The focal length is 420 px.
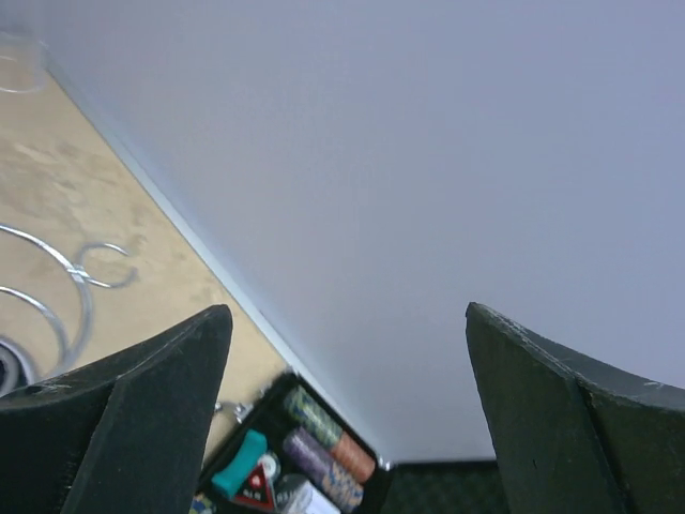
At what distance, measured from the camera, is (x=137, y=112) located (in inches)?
25.86

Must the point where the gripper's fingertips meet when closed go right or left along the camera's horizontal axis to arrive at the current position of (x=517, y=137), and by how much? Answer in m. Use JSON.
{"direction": "right", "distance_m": 0.164}

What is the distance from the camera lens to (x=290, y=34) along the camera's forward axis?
483mm

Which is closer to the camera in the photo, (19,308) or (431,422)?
(19,308)

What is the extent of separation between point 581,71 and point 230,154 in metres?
0.442

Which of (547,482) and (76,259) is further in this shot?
(76,259)

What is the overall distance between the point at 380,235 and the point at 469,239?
112mm

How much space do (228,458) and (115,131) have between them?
543mm

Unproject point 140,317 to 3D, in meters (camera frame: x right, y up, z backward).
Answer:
(-0.281, -0.072, -0.559)

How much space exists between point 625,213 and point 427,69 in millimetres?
236

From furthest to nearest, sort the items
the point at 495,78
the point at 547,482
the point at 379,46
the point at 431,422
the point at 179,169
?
the point at 179,169, the point at 431,422, the point at 379,46, the point at 495,78, the point at 547,482

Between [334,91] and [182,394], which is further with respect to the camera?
[334,91]

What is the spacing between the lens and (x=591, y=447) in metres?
0.071

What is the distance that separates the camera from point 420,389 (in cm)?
60.2

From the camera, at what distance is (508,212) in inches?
17.41

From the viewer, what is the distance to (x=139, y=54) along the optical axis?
608mm

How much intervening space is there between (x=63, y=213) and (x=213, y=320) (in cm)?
56.5

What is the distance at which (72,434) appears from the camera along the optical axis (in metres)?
0.064

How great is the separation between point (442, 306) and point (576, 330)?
5.95 inches

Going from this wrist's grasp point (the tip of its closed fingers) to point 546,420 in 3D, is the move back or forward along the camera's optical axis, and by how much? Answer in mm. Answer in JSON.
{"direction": "back", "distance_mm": 62}

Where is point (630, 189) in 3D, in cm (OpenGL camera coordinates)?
(25.4, 6.8, -37.8)

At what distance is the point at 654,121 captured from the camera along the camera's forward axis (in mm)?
350

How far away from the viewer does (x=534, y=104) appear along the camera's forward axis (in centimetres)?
39.0

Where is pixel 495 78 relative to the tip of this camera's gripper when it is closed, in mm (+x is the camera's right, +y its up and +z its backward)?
(138, 194, -248)

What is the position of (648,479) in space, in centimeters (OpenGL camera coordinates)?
(4.3, -3.1, -6.0)

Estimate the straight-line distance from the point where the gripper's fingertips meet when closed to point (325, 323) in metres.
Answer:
0.497

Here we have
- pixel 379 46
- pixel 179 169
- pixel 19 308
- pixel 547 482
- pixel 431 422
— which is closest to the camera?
pixel 547 482
